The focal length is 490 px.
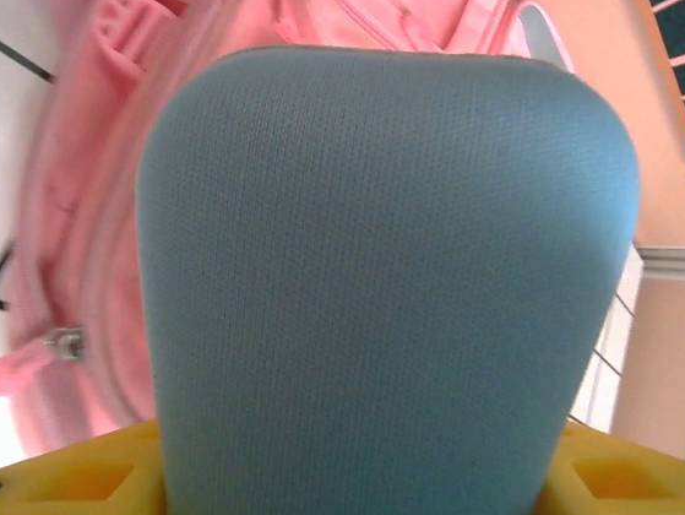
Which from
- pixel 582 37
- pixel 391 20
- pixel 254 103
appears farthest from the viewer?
pixel 582 37

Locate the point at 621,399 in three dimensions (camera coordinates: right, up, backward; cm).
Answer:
(44.8, -22.7, -77.3)

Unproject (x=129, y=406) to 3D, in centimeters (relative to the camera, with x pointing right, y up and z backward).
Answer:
(-7.8, -5.4, -17.6)

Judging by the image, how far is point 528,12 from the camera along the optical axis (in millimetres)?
315

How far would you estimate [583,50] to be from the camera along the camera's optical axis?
49.9 cm

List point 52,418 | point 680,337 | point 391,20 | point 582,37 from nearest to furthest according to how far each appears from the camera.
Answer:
point 52,418 → point 391,20 → point 582,37 → point 680,337

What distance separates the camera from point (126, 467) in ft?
0.23

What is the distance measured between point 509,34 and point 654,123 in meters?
0.37

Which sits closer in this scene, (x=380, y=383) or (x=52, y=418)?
(x=380, y=383)

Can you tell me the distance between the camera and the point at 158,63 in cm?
19.7

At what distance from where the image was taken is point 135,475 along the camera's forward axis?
0.220ft

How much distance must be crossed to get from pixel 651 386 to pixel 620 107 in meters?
0.46

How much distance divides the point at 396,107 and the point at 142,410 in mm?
166

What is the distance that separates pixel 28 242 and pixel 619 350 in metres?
0.79

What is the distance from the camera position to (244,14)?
20.8 centimetres

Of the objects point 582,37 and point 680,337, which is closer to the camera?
point 582,37

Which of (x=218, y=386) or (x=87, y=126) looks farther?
(x=87, y=126)

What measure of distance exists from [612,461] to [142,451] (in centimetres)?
7.0

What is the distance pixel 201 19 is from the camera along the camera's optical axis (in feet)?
0.66

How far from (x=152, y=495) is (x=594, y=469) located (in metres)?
0.06

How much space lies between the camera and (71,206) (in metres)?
0.19

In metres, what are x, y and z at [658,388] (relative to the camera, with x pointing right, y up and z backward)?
(0.496, -0.205, -0.755)

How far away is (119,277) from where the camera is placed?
177mm
